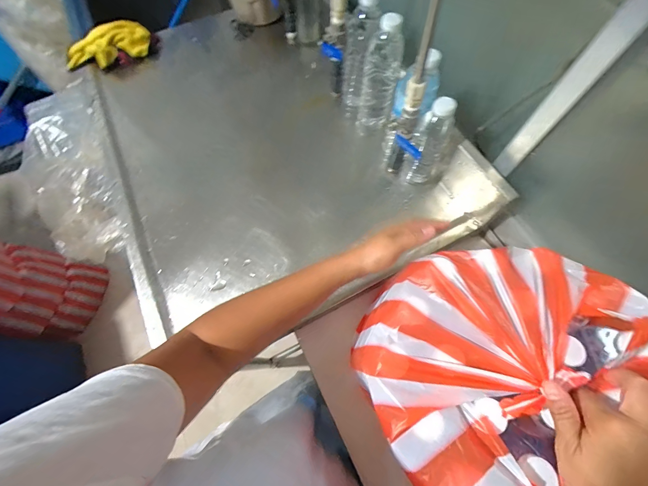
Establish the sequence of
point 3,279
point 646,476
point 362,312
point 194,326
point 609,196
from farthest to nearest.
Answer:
point 3,279, point 609,196, point 362,312, point 194,326, point 646,476

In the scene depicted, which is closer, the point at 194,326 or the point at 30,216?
the point at 194,326

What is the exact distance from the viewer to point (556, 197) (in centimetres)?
62.1

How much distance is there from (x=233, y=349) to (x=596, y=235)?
725mm

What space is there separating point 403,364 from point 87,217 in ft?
3.359

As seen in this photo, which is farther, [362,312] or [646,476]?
[362,312]

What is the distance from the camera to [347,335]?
49.9cm

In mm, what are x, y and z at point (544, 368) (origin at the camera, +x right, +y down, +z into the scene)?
(223, 126, 290)

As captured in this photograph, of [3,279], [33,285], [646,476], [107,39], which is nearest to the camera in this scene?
[646,476]

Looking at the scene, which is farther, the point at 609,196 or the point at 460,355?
the point at 609,196

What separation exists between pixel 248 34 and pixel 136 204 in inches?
22.16

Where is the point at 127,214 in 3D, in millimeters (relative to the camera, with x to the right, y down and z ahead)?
(-385, -55, 563)

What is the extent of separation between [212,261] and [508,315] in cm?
45.7

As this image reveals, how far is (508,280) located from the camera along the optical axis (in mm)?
326

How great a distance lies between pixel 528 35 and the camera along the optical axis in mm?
414

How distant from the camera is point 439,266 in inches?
13.27

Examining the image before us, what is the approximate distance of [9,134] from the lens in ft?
4.840

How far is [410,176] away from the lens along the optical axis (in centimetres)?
57.6

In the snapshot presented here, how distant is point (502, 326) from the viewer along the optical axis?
1.007 ft

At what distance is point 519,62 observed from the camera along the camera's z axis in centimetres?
43.6

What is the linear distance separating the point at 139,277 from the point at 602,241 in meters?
0.894

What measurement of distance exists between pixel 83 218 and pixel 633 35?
1206 mm

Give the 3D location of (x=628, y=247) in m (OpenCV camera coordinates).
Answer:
(0.587, 0.009, 0.555)
